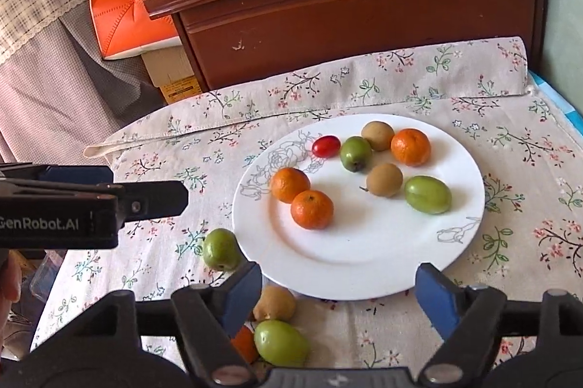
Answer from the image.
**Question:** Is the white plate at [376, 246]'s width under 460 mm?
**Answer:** yes

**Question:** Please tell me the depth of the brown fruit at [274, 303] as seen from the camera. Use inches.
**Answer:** approx. 8.5 in

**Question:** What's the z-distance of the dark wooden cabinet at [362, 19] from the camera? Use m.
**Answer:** approx. 0.376 m

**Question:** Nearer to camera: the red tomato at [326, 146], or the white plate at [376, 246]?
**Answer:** the white plate

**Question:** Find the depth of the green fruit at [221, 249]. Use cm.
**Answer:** approx. 25.5 cm

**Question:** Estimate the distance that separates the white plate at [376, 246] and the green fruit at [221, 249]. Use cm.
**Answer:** approx. 11.4 cm

